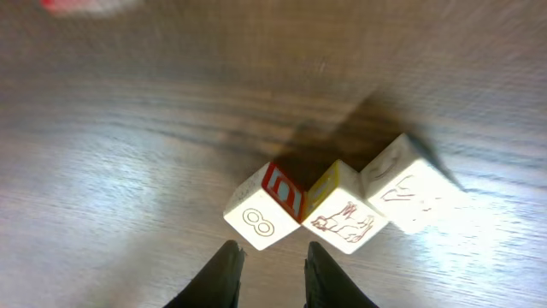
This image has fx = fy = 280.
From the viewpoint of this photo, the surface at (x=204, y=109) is 15.8 cm away.
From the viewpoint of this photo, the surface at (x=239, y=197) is 15.1 cm away.
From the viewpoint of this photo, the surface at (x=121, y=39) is 15.0 cm away.
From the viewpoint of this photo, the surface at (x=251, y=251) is 19.5 cm away.
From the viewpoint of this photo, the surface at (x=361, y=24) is 12.5 cm away.
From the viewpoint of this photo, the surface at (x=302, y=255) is 18.8 cm away.
